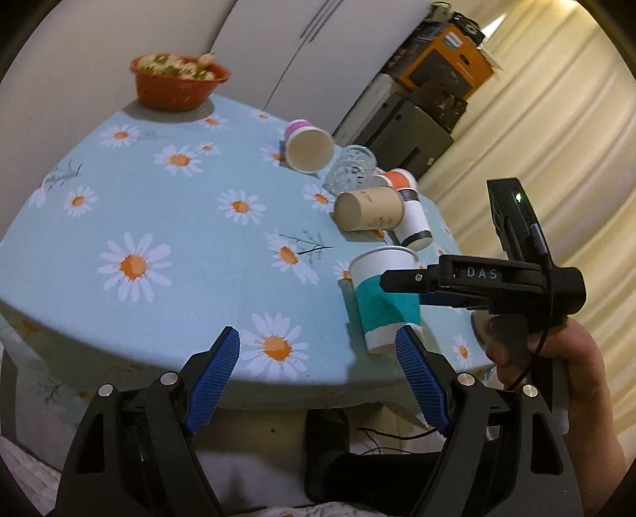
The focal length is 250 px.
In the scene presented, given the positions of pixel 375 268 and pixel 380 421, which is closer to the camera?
pixel 375 268

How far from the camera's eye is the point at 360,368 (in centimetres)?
21.5

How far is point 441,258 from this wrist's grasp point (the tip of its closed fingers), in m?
0.085

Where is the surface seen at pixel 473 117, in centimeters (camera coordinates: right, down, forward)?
(86.5, -82.7, 98.8)

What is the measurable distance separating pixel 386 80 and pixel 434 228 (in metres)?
1.201

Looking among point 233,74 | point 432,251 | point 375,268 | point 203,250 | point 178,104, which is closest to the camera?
point 203,250

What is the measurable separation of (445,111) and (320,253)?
124.9cm

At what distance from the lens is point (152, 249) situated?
17.0 centimetres

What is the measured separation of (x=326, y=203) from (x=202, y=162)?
18.0 cm

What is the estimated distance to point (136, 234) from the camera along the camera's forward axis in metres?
0.167

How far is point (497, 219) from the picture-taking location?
18.1 cm

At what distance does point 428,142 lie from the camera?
1.103 metres

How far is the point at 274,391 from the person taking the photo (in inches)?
7.41

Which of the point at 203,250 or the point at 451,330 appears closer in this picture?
the point at 203,250

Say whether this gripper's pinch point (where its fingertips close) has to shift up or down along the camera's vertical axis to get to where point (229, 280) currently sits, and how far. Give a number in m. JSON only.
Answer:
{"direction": "up", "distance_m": 0.023}

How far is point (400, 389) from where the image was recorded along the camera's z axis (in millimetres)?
296

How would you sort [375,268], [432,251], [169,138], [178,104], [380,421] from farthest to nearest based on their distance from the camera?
[380,421]
[432,251]
[178,104]
[169,138]
[375,268]

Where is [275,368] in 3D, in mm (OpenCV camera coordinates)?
(-33, 78, 174)

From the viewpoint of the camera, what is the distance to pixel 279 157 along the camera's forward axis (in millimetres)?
357

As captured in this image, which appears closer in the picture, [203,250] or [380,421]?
[203,250]

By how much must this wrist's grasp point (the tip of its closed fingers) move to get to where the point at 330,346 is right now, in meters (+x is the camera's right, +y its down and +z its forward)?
(0.011, 0.038, 0.082)

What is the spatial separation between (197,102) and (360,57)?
1.358m

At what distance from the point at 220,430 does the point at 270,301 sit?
0.432m

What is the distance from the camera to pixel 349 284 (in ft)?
0.899

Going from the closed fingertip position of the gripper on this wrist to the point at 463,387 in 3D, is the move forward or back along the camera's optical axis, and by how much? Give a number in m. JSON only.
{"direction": "back", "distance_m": 0.065}

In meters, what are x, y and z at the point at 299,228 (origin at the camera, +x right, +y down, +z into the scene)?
(-0.022, -0.044, 0.285)

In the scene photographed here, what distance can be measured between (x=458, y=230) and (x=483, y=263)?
43.95 inches
